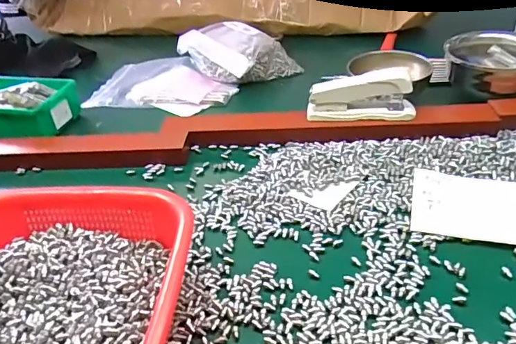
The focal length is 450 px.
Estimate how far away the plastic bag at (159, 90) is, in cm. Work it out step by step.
Edges: (81, 105), (238, 88)
Actual size: about 25.2 cm
Size in pixels = sqrt((238 - 81)^2 + (105 - 88)^2) = 158 px
Depth = focal length * actual size / size in pixels = 450 * 25.2 / 158 = 71.8 cm
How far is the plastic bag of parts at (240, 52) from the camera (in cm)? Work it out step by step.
Edges: (177, 52), (286, 52)
Actual size: about 17.8 cm
Size in pixels = 286 - 177 = 109 px
Depth = focal length * actual size / size in pixels = 450 * 17.8 / 109 = 73.5 cm
